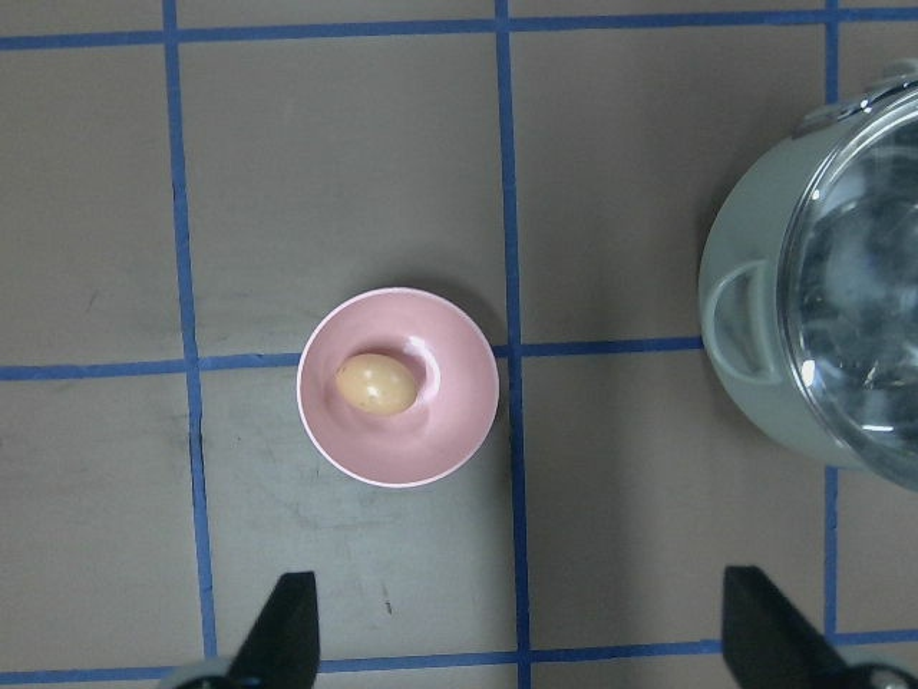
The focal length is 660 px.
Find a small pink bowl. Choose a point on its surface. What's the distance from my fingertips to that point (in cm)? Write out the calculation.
Where the fingertips would meet: at (514, 585), depth ~ 16.0 cm
Small pink bowl: at (409, 448), depth ~ 48.3 cm
Forward = object depth - fingertip depth = 48.3 - 16.0 = 32.3 cm
Right of the fingertips ~ -5.2 cm
Down from the fingertips ~ 1.8 cm
Total distance = sqrt(forward**2 + right**2 + down**2) = sqrt(32.3**2 + (-5.2)**2 + 1.8**2) = 32.8 cm
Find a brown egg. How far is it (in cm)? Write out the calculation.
Location: (375, 383)
Edge pixels: (341, 366), (412, 401)
Apparent size = sqrt((412 - 341)**2 + (401 - 366)**2) = 79 px
True size ~ 5.6 cm
Distance from the camera = focal length * true size / apparent size = 660 * 5.6 / 79 = 46.8 cm
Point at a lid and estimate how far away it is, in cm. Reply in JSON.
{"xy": [849, 254], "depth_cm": 44.5}
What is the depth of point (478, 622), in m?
0.512
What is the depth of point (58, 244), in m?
0.487
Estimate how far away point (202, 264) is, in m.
0.491
